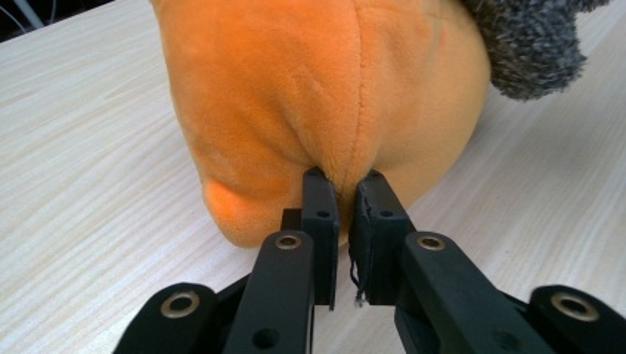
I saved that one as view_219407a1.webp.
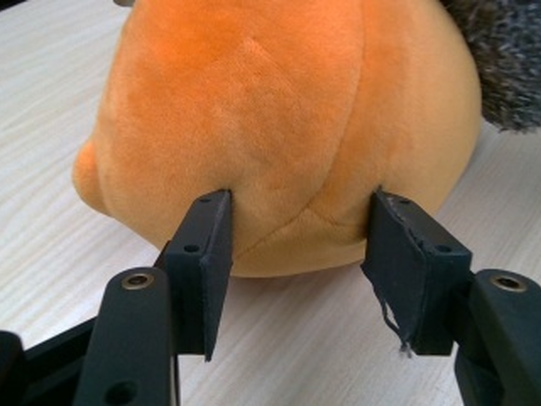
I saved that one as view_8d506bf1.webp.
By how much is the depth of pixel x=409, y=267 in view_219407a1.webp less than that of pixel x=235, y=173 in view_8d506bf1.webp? 1.4 inches
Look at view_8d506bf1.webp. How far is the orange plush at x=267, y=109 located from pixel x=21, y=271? about 5.7 inches
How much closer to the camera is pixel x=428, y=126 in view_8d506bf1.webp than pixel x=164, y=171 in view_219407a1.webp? 2.9 inches
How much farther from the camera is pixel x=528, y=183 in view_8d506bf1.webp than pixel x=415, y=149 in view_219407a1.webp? 3.2 inches
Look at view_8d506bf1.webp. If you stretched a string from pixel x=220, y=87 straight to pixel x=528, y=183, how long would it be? about 6.6 inches
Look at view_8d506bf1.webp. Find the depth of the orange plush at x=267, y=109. about 4.4 inches
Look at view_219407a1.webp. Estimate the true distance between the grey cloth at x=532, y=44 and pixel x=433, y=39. about 2.1 inches
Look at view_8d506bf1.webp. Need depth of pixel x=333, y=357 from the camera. about 5.6 inches
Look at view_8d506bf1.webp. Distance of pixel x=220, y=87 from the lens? about 4.5 inches
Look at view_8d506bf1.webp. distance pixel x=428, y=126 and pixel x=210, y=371 about 4.7 inches
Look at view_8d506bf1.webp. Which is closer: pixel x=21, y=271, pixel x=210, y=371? pixel x=210, y=371
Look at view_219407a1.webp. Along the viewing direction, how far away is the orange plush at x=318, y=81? about 3.7 inches
